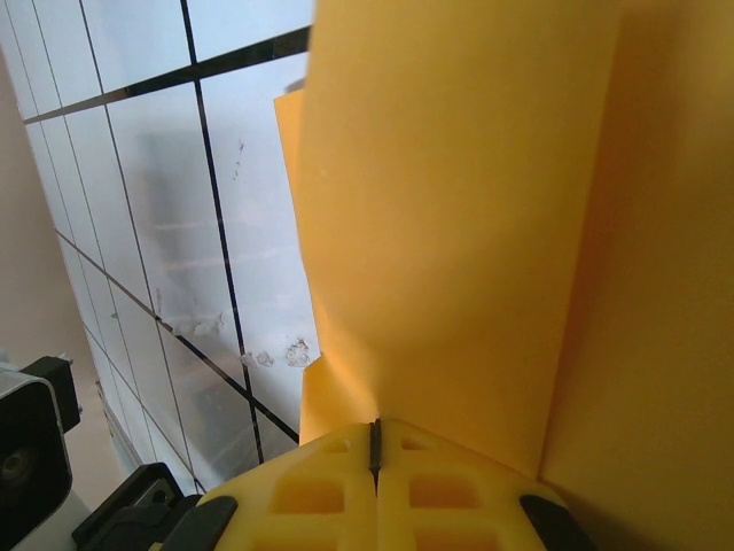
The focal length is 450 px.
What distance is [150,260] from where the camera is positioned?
0.202m

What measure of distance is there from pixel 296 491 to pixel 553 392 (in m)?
0.042

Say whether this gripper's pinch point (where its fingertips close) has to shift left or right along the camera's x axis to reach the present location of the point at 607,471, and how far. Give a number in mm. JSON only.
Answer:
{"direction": "right", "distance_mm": 31}

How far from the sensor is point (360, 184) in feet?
0.255

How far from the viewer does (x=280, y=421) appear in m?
0.138

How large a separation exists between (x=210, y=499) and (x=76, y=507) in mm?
116

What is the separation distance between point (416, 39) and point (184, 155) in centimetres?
10.0

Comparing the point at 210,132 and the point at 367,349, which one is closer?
the point at 367,349

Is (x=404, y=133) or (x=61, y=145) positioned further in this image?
(x=61, y=145)

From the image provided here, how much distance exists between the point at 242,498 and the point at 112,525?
0.115 m

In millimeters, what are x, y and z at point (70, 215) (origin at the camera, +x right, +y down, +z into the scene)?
(-230, -51, 348)

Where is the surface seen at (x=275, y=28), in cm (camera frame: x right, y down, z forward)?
(-1.8, -4.9, 8.7)

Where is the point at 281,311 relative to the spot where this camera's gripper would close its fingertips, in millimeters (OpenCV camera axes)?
(-24, -26, 24)

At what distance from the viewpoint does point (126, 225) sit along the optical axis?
0.220 metres

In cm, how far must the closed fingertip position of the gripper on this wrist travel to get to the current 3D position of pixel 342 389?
1.5

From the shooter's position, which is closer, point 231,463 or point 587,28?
point 587,28

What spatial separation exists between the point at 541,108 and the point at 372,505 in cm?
5.6

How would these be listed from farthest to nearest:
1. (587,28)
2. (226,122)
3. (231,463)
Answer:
(231,463) → (226,122) → (587,28)

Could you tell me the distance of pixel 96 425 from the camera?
1.844 feet

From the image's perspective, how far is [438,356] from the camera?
7.7cm

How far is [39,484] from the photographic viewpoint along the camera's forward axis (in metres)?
0.121

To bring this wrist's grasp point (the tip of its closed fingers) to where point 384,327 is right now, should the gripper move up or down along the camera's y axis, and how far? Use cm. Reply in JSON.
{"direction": "up", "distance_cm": 2.6}

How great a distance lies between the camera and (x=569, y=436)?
6.6 centimetres

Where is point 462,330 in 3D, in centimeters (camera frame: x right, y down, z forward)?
(1.5, 0.8, 7.2)

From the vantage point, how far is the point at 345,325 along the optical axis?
0.303 feet

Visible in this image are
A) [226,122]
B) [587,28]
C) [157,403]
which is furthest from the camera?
[157,403]

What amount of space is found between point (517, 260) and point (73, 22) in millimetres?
226
